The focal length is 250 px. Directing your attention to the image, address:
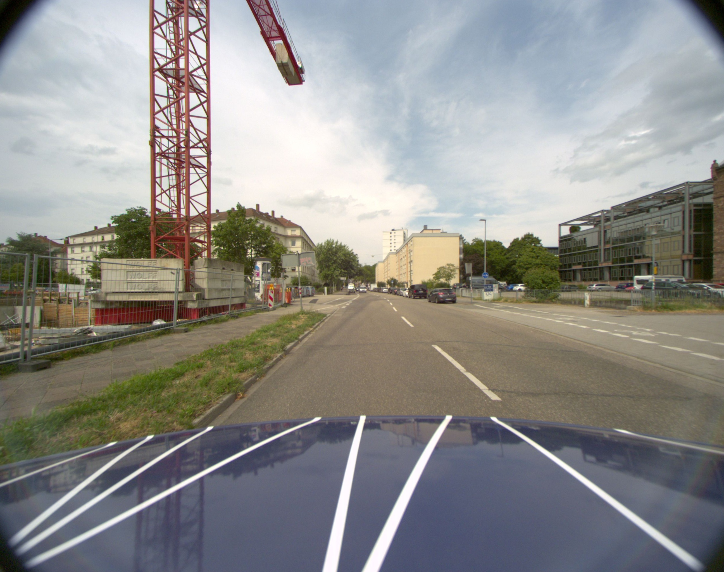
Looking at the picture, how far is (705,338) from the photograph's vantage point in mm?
7453

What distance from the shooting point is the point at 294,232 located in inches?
2456

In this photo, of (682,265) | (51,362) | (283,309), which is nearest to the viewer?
(51,362)

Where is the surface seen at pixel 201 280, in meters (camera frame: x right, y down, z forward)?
(-8.24, -0.42, 12.92)

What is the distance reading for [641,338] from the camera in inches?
293

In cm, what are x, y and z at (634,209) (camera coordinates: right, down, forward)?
(5443, -1599, 5106)

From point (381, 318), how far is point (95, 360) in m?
9.68

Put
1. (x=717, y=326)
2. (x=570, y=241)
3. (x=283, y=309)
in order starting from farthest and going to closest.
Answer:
(x=570, y=241), (x=283, y=309), (x=717, y=326)

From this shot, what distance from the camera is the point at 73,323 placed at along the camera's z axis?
28058 millimetres

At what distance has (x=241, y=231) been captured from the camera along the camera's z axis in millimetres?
22460

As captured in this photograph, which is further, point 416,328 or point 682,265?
point 682,265

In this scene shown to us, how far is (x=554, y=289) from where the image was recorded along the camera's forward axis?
68.9ft

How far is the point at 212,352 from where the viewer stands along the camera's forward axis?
5.71 meters

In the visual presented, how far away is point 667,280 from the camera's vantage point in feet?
114

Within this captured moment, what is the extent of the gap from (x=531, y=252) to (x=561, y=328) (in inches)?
2559

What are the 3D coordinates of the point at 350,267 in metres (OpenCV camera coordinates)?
(-2.65, -4.20, 51.01)

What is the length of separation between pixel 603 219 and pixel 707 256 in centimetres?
1737

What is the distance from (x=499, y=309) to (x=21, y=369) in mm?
19602

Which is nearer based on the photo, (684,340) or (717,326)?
(684,340)

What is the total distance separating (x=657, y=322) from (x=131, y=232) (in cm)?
3922

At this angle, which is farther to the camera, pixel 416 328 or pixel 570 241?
pixel 570 241

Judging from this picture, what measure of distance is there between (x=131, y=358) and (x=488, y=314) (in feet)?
47.2

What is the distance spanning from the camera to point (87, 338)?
8997 mm
